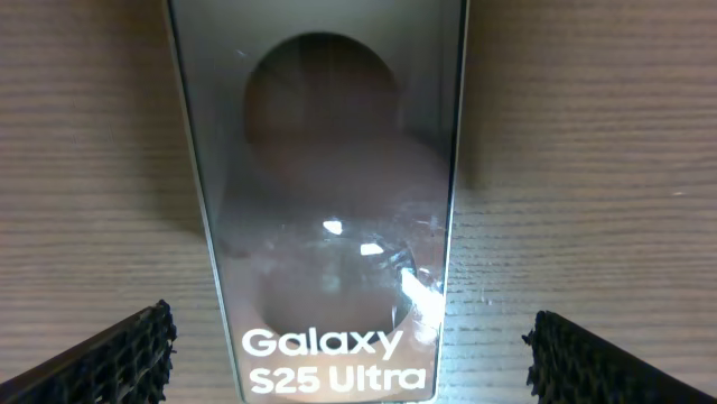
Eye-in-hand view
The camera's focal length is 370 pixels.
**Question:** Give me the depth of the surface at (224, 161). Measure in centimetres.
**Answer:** 10.3

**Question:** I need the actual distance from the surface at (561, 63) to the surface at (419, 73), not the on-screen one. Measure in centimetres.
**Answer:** 4.8

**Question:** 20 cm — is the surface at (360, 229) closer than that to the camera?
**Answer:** Yep.

